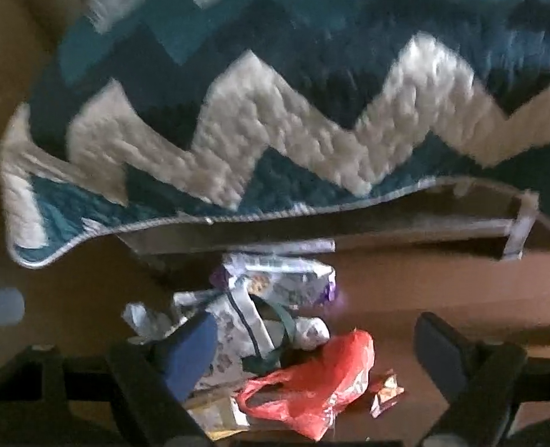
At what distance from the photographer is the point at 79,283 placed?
0.779m

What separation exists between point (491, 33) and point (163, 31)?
32.7cm

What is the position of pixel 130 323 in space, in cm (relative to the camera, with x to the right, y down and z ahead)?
(-23.7, 16.1, 67.0)

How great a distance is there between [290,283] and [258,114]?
0.310 m

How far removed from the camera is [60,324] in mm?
747

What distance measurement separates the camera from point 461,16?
32.5cm

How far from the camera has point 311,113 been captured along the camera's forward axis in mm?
348

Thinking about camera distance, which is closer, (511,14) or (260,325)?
(511,14)

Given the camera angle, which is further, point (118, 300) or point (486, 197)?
point (118, 300)

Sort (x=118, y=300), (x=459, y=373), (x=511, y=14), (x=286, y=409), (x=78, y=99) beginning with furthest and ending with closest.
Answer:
(x=118, y=300)
(x=286, y=409)
(x=78, y=99)
(x=511, y=14)
(x=459, y=373)

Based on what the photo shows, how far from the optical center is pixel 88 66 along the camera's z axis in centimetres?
43.3

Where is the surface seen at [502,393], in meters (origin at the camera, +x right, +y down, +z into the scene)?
(0.040, 0.031, 0.066)

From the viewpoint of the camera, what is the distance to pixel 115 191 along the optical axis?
0.471m

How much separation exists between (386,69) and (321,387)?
0.369 meters

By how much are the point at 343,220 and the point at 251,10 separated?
0.289 metres

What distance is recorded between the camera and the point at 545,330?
521mm

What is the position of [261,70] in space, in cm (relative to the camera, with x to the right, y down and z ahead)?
(-1.3, -12.4, 34.2)

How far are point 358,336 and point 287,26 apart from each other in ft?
1.226

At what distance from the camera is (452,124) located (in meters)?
0.345

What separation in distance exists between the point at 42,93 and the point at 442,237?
0.535 metres

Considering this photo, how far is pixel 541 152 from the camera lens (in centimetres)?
35.7

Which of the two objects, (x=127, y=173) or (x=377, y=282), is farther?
(x=377, y=282)

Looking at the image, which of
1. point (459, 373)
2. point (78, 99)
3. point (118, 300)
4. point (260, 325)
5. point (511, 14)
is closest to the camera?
point (459, 373)
